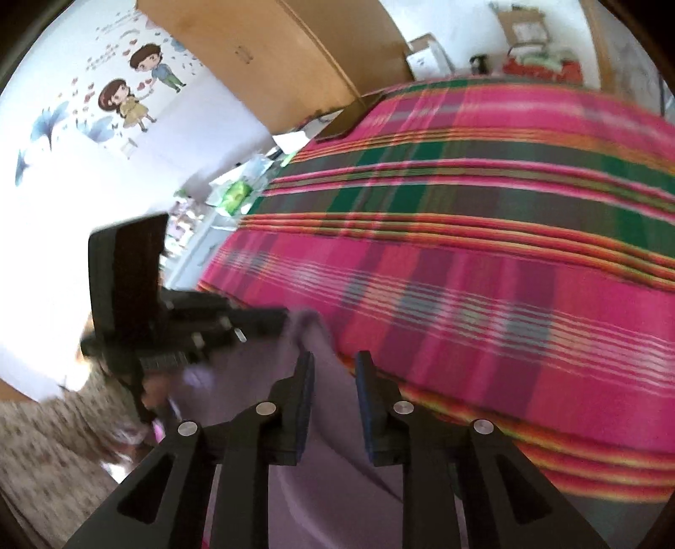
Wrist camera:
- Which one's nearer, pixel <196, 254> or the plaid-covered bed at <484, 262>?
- the plaid-covered bed at <484, 262>
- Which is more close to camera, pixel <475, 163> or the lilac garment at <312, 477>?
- the lilac garment at <312, 477>
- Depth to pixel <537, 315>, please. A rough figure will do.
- 12 centimeters
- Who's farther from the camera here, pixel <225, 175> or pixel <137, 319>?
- pixel <225, 175>
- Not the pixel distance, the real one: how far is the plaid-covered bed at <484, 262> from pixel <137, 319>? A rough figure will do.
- 25 centimeters
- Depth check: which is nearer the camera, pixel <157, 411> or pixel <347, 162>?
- pixel <157, 411>
